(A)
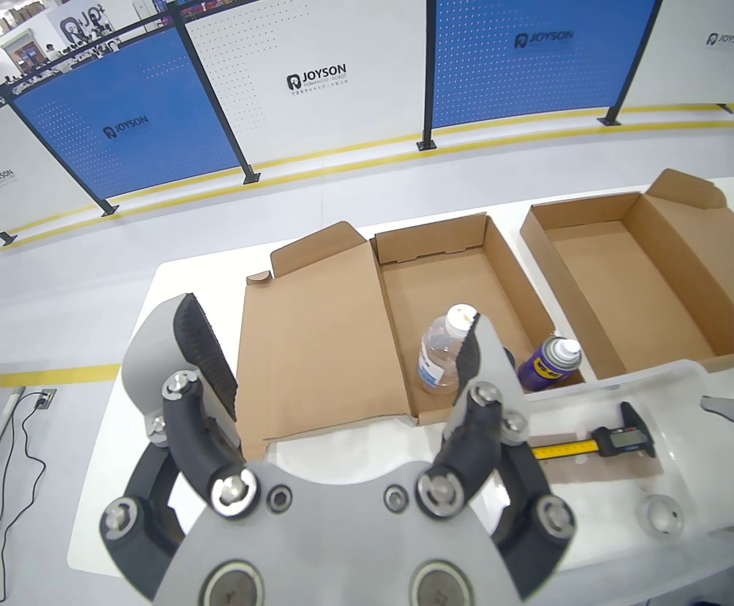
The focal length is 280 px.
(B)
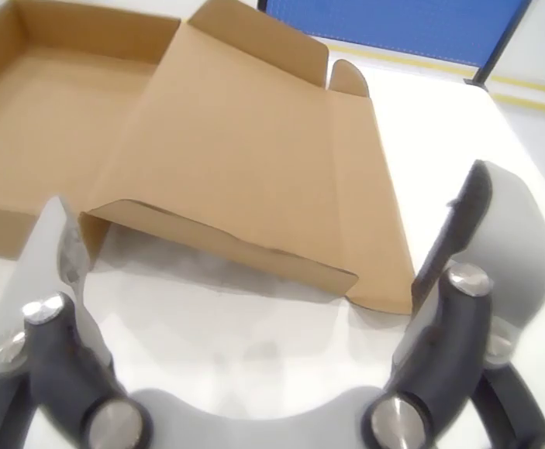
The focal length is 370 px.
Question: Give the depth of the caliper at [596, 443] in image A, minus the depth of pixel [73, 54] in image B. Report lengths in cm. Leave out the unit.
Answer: -13.1

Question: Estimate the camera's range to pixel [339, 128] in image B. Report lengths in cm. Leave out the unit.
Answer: 43.9

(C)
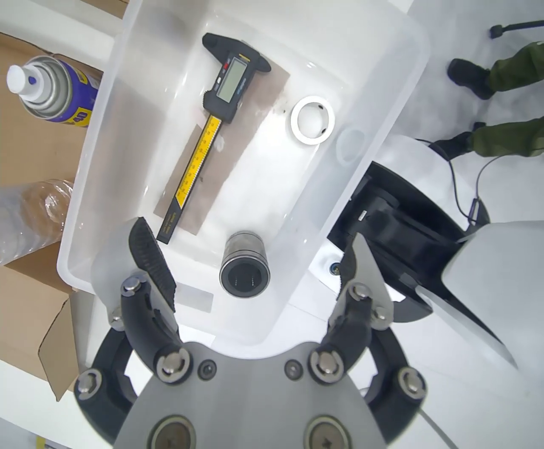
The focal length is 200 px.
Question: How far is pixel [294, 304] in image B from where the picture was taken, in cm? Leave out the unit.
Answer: 30.2

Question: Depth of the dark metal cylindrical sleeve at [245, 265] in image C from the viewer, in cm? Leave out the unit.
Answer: 20.2

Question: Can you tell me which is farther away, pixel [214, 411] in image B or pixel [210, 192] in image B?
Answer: pixel [210, 192] in image B

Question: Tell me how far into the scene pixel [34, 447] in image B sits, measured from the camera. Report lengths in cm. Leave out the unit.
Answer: 21.7

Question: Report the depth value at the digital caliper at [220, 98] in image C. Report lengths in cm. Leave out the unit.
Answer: 20.3

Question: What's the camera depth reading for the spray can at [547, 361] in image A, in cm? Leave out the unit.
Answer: 31.7

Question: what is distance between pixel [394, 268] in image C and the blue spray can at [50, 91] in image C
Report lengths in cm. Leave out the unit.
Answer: 92.1

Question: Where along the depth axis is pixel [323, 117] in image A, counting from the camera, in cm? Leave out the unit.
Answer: 201.4

